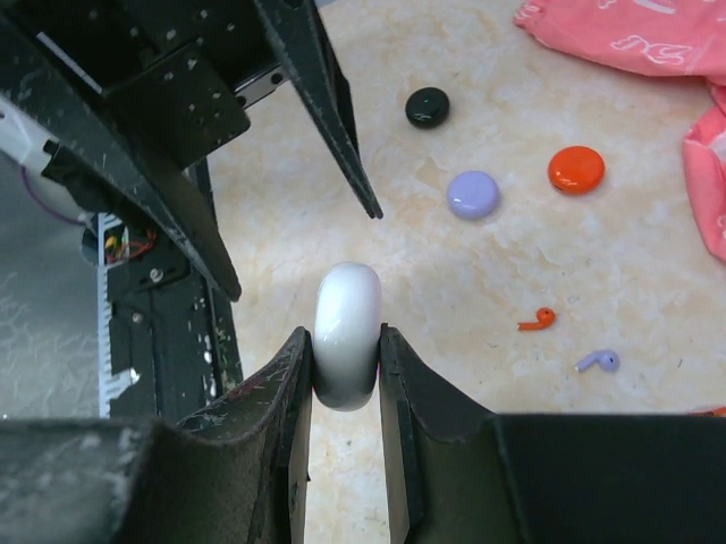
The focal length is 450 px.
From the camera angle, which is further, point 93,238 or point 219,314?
point 93,238

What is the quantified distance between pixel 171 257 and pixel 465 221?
320 mm

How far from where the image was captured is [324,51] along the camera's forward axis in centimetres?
15.8

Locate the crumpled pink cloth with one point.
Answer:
[613,34]

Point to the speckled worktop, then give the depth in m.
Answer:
[477,283], 0.409 m

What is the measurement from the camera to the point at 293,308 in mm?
445

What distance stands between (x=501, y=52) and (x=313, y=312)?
36.4 cm

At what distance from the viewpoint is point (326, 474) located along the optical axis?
0.378m

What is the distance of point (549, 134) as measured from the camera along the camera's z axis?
0.450 metres

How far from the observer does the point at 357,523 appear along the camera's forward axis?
35.8 cm

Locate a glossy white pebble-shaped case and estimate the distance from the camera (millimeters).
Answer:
(347, 299), 130 millimeters

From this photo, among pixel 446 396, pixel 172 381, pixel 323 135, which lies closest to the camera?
pixel 446 396

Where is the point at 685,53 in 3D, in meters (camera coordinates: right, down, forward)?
(0.297, -0.205, 0.405)

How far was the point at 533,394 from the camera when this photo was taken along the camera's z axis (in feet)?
1.190

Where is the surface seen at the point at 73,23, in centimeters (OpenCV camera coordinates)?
(-10.3, -9.0, 15.6)

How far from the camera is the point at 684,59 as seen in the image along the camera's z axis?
40.1 centimetres

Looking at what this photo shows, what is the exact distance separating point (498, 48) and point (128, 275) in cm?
49.7

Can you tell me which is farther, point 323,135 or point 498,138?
point 498,138

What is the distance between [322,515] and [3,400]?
37.9cm

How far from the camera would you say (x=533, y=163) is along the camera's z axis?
44.2 centimetres
